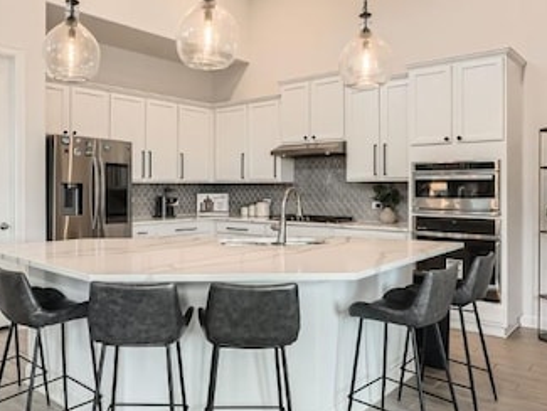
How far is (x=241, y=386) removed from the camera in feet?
8.88

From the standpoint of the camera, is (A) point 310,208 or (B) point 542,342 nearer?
(B) point 542,342

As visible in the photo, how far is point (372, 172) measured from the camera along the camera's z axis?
213 inches

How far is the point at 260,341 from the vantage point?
2235 millimetres

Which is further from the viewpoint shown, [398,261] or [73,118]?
[73,118]

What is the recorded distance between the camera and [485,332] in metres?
4.66

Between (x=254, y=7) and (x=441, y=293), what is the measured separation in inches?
207

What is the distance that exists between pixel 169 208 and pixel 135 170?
0.84m

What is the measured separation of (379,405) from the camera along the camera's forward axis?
317 centimetres

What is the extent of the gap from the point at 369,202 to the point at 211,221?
1939 millimetres

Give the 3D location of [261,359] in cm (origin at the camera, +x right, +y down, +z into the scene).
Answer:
(-7, 78, 269)

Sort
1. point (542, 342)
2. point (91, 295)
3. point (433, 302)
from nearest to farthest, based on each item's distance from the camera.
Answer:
point (91, 295)
point (433, 302)
point (542, 342)

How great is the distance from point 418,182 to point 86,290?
3232 millimetres

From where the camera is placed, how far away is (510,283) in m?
4.63

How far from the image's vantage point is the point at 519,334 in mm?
4736

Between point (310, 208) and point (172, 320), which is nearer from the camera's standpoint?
point (172, 320)

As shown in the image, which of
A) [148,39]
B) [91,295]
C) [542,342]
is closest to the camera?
[91,295]

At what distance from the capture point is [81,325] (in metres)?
2.83

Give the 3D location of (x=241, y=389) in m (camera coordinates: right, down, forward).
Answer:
(-0.17, 0.94, 2.71)

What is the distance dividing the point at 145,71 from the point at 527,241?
460 cm

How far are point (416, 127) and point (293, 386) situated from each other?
3.02 meters

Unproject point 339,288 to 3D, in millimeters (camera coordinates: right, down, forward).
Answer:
(336, 434, 2801)

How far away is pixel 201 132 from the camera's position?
6594 millimetres
